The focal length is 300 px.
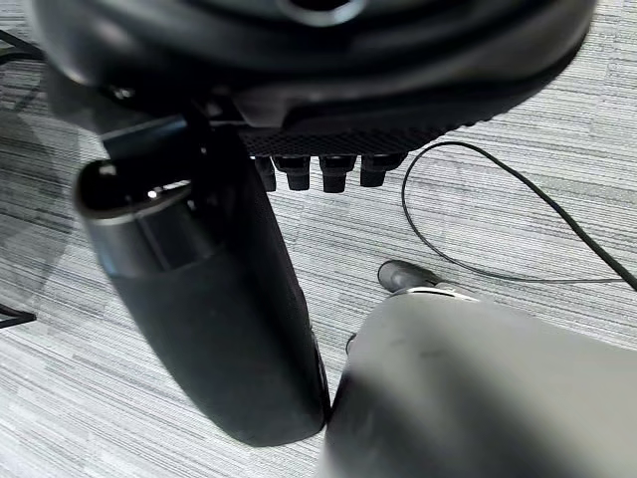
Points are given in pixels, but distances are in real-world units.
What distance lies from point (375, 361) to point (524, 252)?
536mm

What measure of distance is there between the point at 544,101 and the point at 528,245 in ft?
0.863

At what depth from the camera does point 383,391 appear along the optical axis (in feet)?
0.412

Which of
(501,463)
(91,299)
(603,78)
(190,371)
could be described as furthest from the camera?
(91,299)

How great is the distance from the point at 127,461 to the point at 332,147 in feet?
3.299

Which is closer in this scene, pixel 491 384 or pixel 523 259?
pixel 491 384

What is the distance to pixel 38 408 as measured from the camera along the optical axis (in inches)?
33.38

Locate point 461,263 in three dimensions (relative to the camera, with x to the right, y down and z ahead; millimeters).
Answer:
(275, 27, 570)

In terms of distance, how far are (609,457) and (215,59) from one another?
15.9cm

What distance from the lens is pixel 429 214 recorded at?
0.582 meters

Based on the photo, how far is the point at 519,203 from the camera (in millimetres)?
548

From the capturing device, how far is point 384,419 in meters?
0.115

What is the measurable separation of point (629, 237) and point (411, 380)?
0.629 metres

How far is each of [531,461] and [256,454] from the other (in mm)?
711

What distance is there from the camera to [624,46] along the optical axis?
0.503 m

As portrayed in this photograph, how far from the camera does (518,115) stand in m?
0.549

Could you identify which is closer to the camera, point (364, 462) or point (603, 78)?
point (364, 462)

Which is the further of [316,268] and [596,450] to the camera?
[316,268]

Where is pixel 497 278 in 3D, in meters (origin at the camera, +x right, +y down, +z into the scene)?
(0.336, 0.054, 0.557)

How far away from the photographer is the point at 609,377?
0.137 m

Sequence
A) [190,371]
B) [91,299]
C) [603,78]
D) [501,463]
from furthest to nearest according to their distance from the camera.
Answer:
[91,299] → [603,78] → [501,463] → [190,371]

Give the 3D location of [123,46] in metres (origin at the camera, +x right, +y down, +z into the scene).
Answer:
(-0.028, -0.030, 0.043)

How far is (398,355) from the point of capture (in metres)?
0.143
